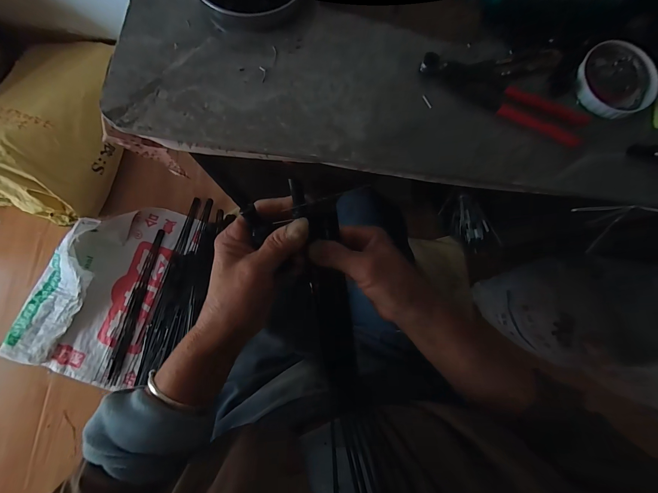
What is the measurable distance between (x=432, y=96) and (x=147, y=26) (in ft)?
1.106

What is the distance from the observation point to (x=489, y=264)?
106.2cm

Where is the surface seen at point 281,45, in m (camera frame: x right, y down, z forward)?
(-0.055, -0.233, 0.340)

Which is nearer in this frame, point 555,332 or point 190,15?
point 190,15

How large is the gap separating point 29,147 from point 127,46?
0.891m

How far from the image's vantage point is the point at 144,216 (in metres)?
1.078

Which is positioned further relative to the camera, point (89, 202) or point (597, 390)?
point (89, 202)

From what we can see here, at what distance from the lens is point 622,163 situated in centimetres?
34.7

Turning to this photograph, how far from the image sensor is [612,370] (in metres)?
0.649

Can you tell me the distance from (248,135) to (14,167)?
39.88 inches

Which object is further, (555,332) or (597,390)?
(555,332)

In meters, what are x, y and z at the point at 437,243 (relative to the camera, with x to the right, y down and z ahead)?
(0.415, -0.012, 1.124)

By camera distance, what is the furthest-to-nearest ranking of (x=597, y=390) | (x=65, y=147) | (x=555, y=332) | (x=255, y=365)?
(x=65, y=147) > (x=555, y=332) > (x=597, y=390) > (x=255, y=365)

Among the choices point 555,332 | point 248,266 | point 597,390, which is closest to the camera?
point 248,266

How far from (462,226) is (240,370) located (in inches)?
38.50

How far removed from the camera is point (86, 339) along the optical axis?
1018 millimetres

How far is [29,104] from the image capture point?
93.5 cm

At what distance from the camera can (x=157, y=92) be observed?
0.326m

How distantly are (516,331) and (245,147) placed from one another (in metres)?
1.010

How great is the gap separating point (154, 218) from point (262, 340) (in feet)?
2.919

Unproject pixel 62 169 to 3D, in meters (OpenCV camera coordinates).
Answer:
(-0.847, -0.244, 0.935)

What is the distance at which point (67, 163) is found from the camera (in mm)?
941

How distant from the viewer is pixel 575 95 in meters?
0.349
